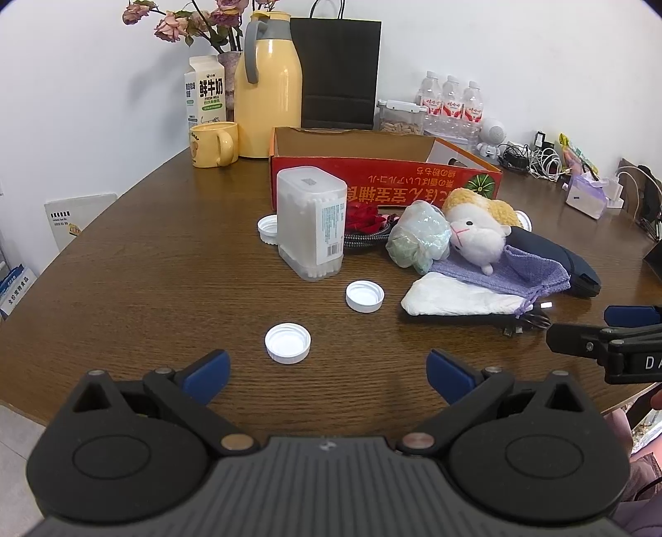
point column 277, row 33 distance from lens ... 450 millimetres.
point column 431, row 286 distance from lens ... 240 millimetres.
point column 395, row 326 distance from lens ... 229 millimetres.
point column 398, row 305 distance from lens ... 247 millimetres.
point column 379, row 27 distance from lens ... 516 millimetres.
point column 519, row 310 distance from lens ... 204 millimetres.
